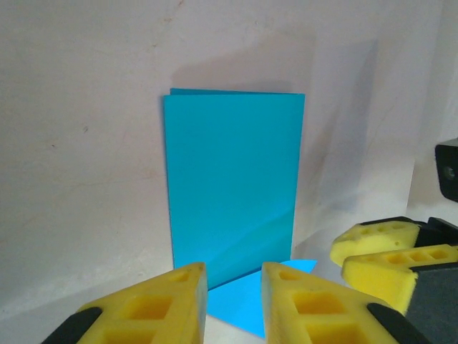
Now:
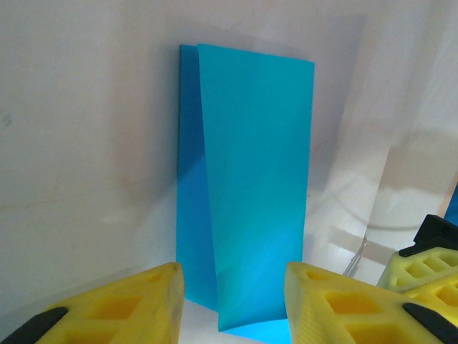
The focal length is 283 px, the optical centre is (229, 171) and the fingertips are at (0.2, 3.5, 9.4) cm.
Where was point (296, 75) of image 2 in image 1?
[284, 106]
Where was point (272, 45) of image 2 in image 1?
[265, 81]
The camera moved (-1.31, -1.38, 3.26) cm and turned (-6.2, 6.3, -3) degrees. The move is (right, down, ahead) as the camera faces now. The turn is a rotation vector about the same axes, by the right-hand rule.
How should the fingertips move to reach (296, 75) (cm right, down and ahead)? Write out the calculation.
Same point in image 1: (284, 106)
Lens distortion: small
Without the rotation = (284, 106) rotated by (6.2, -6.3, 3) degrees = (258, 76)
Disparity in x = 258 − 296 = -38 px
Pixels from centre = 258 − 229 = 29 px
Depth = (focal length × move right − pixels from centre × move ahead) ÷ disparity = (283 × (-1.31) − 29 × 3.26) ÷ (-38) = (-370.73 − 94.54) ÷ (-38) = -465.27 ÷ (-38) = 12.2 cm
Right of the camera = (x − centre x) × depth ÷ focal length = (296 − 229) × 12.2 ÷ 283 = 2.9 cm
Down from the camera = (y − centre y) × depth ÷ focal length = (75 − 171) × 12.2 ÷ 283 = -4.1 cm
Offset = (right, down, depth) − fingertips = (2.9, -4.1, 12.2) − (0.2, 3.5, 9.4) = (2.7, -7.6, 2.8) cm
Would the fingertips close on that exact spot? no
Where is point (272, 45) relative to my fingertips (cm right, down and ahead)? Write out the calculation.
Same point in image 1: (265, 81)
Lens distortion: small
Without the rotation = (265, 81) rotated by (6.2, -6.3, 3) degrees = (240, 48)
Disparity in x = 240 − 272 = -32 px
Pixels from centre = 240 − 229 = 11 px
Depth = (focal length × move right − pixels from centre × move ahead) ÷ disparity = (283 × (-1.31) − 11 × 3.26) ÷ (-32) = (-370.73 − 35.86) ÷ (-32) = -406.59 ÷ (-32) = 12.7 cm
Right of the camera = (x − centre x) × depth ÷ focal length = (272 − 229) × 12.7 ÷ 283 = 1.9 cm
Down from the camera = (y − centre y) × depth ÷ focal length = (45 − 171) × 12.7 ÷ 283 = -5.7 cm
Offset = (right, down, depth) − fingertips = (1.9, -5.7, 12.7) − (0.2, 3.5, 9.4) = (1.7, -9.2, 3.3) cm
Would the fingertips close on that exact spot? no
